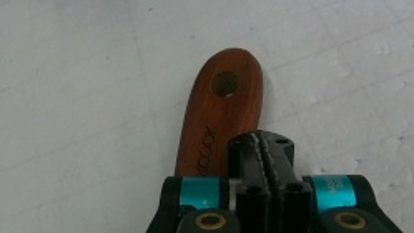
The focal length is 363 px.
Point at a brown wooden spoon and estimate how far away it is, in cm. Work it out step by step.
Pixel: (216, 107)
Opposite edges: (186, 107), (257, 123)
Apparent span = √((257 - 186)² + (123 - 107)²) = 73 px
Physical span ≈ 2.1 cm
Distance = focal length · physical span / apparent span = 363 · 2.1 / 73 = 10.4 cm
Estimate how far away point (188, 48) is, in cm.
14.4
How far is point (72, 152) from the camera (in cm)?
13.6
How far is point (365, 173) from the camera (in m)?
0.108
